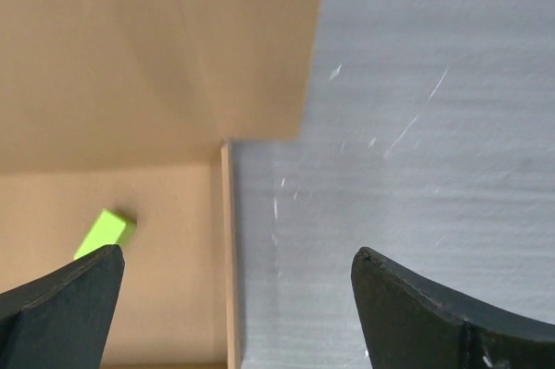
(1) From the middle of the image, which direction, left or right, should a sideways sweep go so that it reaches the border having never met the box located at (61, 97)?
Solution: right
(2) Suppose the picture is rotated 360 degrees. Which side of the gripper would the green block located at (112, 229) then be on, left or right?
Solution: left
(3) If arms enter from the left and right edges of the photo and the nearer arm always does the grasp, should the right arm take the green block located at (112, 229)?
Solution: no
